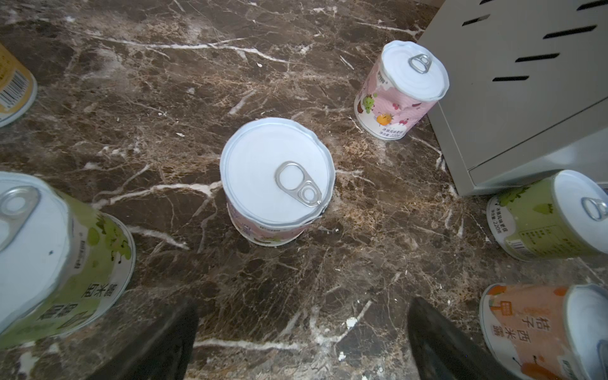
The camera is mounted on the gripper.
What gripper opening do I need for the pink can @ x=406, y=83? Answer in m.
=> 0.07 meters
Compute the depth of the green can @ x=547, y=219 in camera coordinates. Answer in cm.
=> 19 centimeters
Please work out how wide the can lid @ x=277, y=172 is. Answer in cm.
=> 7 centimeters
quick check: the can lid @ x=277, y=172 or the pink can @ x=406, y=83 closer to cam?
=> the can lid
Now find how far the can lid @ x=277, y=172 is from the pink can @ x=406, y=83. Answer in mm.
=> 155 millimeters
